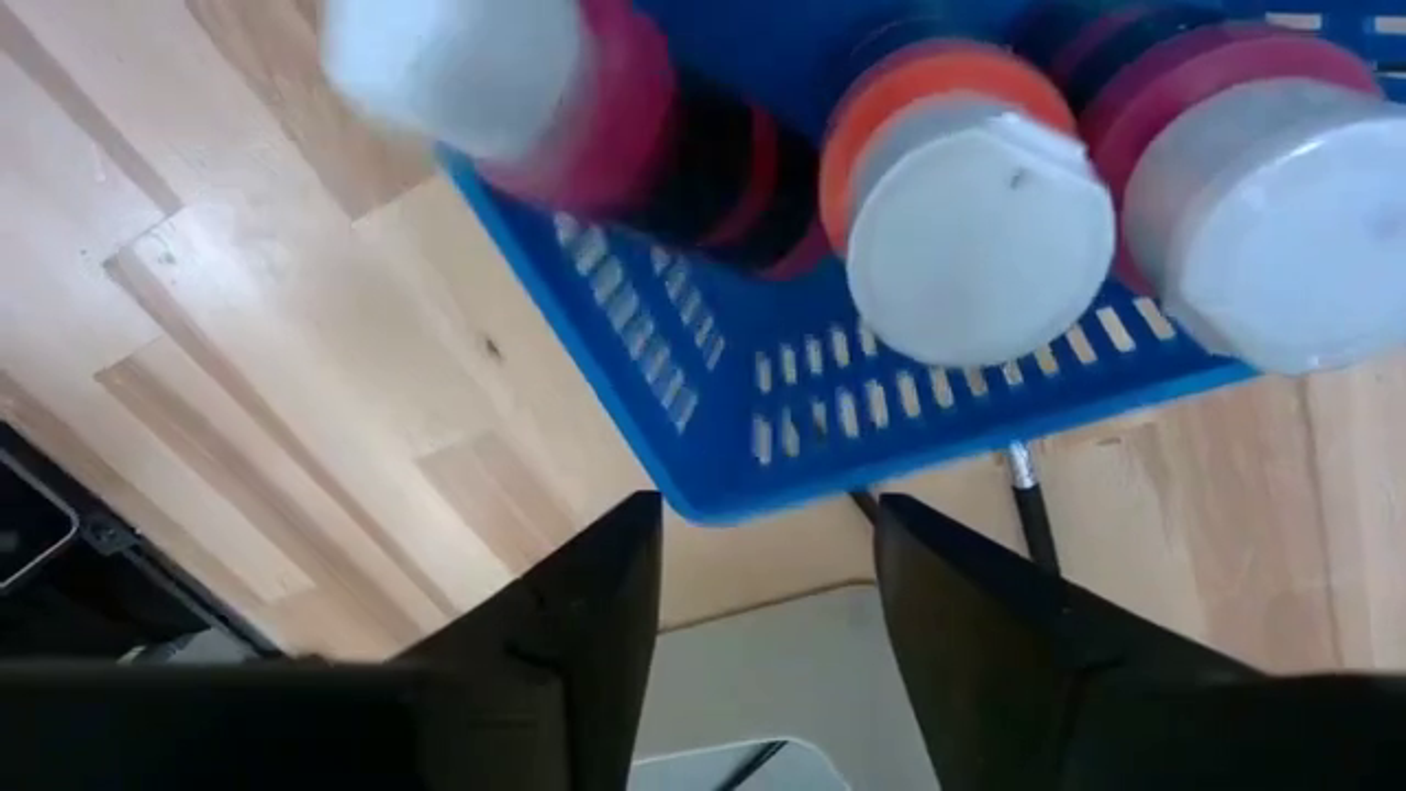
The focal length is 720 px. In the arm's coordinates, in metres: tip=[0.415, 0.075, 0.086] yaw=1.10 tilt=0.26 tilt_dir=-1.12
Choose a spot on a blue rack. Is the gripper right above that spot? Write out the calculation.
Blue rack: at (774, 414)
Spot straight below the gripper: (802, 283)
Gap right in the image ≈ -0.004 m
Gap up in the image ≈ -0.022 m
Image right, in the arm's axes = (cos(yaw), sin(yaw)) = (cos(1.10), sin(1.10)) = (0.454, 0.891)
Image up, in the arm's axes = (-sin(yaw), cos(yaw)) = (-0.891, 0.454)
Move = gap right × image right + gap up × image up = -0.004 × (0.454, 0.891) + (-0.022) × (-0.891, 0.454) = (0.018, -0.014) m
Target = tip + move = (0.415, 0.075) + (0.018, -0.014) = (0.433, 0.061) m
Distance to move = √(0.018² + (-0.014)²) = 0.023 m
Lined up (within 0.02 m)? 0.023 ≥ 0.02, so no
